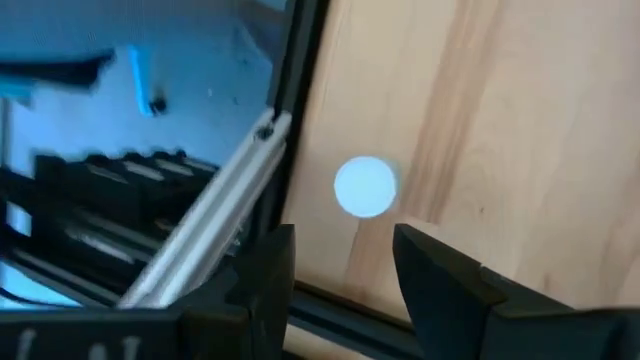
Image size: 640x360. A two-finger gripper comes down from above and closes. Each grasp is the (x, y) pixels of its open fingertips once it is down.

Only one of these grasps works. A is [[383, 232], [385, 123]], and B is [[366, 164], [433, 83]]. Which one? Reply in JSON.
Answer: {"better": "A", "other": "finger_hits_object"}

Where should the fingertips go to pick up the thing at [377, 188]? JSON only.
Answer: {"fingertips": [[342, 143], [406, 215]]}

